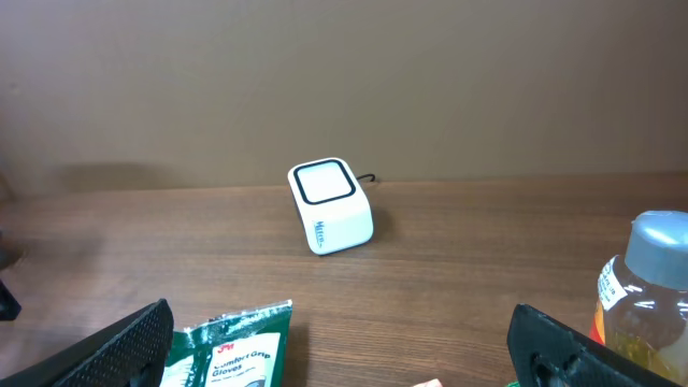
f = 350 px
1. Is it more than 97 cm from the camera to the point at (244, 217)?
No
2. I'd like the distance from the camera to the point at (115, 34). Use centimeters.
62.6 cm
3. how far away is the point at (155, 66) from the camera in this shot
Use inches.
25.1 in
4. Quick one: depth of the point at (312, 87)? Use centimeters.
59.4 cm
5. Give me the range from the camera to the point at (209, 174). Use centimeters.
72.2 cm
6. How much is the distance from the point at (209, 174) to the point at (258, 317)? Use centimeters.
46.3 cm
